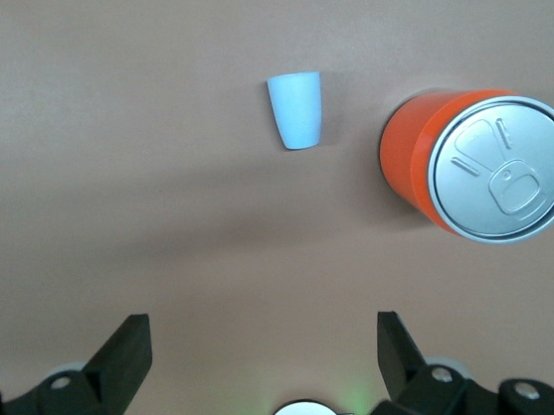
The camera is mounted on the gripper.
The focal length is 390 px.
If the photo were cut along a vertical line running between the small light-blue cup seen at (295,109) and the large orange can seen at (466,162), which piece would hold the large orange can seen at (466,162), the left or right one?
right
In the picture, if the large orange can seen at (466,162) slid a little to the left, would the sideways gap between the large orange can seen at (466,162) and the small light-blue cup seen at (295,109) widen?
no
